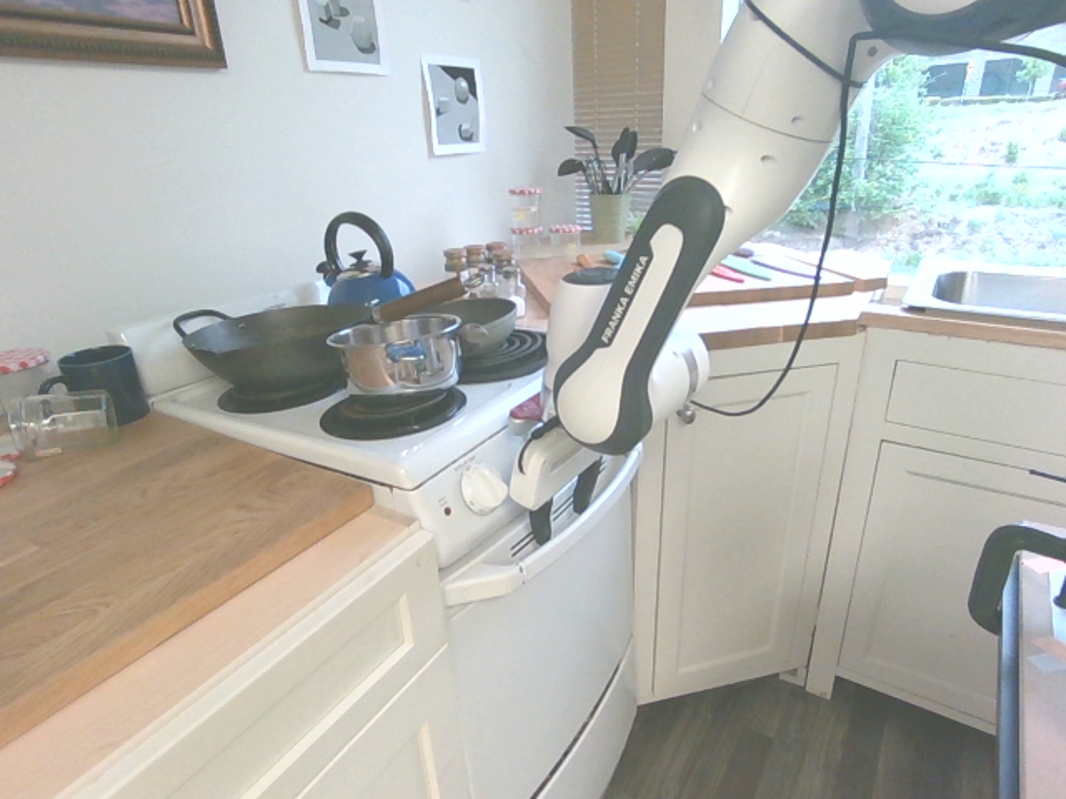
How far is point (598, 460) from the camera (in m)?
0.842
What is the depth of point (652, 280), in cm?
52.3
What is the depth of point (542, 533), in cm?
79.8
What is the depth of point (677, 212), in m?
0.500
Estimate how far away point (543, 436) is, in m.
0.712
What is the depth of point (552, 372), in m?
0.708
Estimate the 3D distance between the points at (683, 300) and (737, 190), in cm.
9.0
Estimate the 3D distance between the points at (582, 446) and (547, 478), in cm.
7.3
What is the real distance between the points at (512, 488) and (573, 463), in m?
0.085
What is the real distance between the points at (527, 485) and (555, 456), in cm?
4.4
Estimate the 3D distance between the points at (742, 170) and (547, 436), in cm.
34.3
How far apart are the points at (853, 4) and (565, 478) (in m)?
0.514
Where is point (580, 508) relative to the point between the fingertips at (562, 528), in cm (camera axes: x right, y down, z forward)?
2.6, -2.2, 2.3
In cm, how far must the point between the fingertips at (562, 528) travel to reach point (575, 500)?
4.5
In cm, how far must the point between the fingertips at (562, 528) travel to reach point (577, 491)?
5.2
